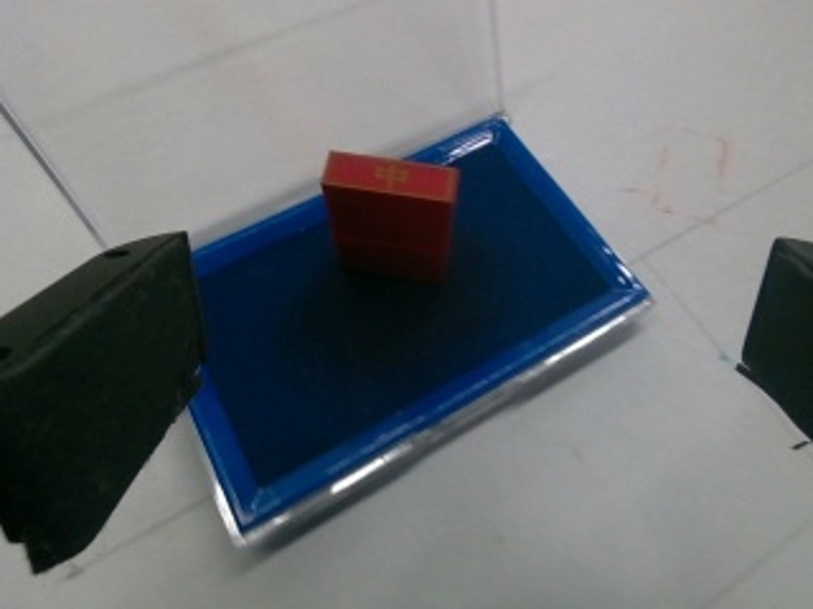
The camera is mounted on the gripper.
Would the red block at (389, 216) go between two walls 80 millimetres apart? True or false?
true
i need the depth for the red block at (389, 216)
roughly 0.14 metres
